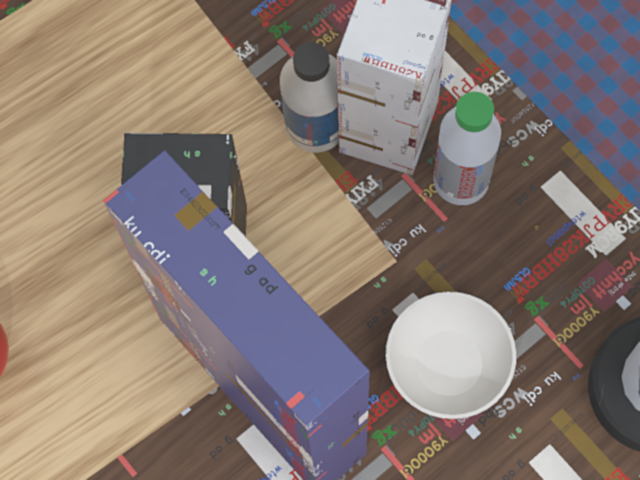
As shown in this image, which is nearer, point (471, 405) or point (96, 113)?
point (471, 405)

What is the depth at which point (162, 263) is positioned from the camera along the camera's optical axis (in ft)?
3.22

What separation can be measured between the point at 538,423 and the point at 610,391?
69mm

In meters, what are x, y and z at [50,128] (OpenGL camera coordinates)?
(-0.245, 0.101, -1.351)

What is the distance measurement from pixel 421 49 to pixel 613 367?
0.32 metres

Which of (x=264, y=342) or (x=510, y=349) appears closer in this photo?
(x=264, y=342)

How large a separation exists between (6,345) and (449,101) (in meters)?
0.45

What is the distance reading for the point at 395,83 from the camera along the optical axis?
3.794 ft

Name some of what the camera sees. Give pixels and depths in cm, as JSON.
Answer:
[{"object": "box", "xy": [390, 79], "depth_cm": 115.2}]

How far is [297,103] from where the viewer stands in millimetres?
1245

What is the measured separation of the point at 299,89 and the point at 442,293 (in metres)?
0.21

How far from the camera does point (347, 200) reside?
4.340ft

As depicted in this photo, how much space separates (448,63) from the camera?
1363 millimetres

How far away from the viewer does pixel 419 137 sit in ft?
4.18

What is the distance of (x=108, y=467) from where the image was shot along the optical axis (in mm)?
1254

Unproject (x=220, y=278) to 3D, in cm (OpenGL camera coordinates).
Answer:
(-6.5, -2.5, -97.8)

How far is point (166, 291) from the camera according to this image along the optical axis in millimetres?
1076

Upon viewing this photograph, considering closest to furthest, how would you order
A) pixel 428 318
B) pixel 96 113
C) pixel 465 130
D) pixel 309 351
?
1. pixel 309 351
2. pixel 465 130
3. pixel 428 318
4. pixel 96 113
